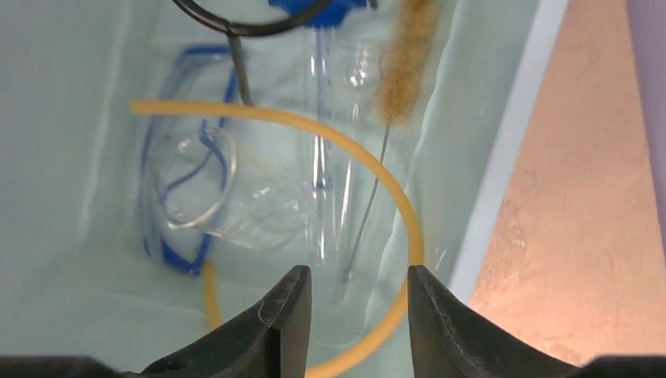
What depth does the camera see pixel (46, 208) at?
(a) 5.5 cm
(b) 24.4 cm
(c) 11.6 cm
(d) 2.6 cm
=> (b) 24.4 cm
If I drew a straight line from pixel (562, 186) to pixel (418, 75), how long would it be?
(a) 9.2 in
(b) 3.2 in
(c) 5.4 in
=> (c) 5.4 in
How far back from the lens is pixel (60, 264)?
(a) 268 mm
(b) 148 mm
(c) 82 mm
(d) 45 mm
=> (a) 268 mm
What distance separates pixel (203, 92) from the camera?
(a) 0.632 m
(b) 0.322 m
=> (b) 0.322 m
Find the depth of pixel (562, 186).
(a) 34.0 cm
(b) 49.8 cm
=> (a) 34.0 cm
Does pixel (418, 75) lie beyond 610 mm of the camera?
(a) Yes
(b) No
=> (b) No
